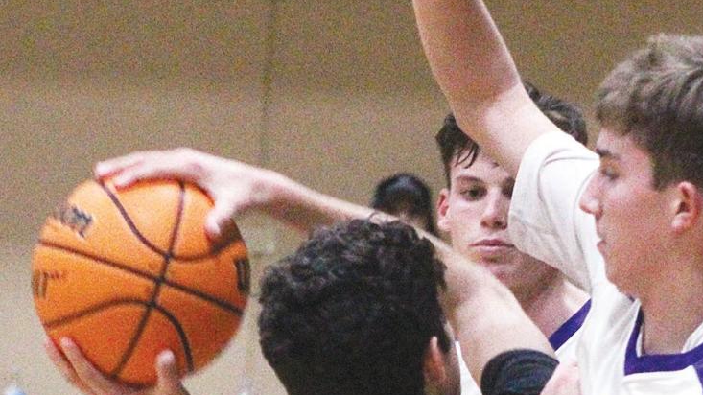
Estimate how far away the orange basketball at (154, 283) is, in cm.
446.5
